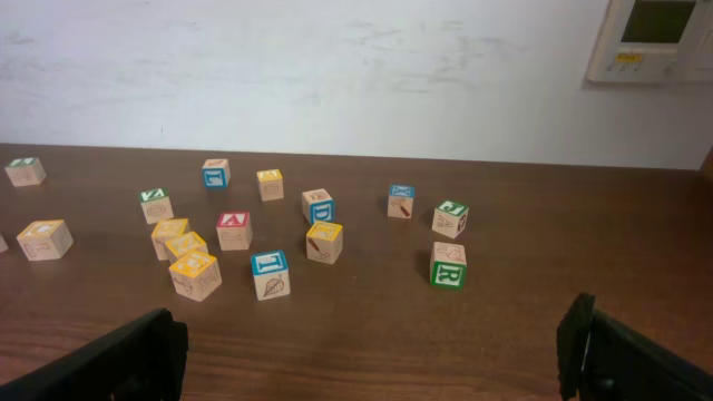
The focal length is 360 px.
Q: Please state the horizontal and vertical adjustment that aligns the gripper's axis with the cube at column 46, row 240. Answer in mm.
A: left by 312 mm, then down by 116 mm
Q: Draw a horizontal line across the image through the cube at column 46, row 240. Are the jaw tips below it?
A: yes
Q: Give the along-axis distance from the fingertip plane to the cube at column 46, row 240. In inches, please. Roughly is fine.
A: 9 in
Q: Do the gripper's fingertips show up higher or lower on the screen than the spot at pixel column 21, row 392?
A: higher
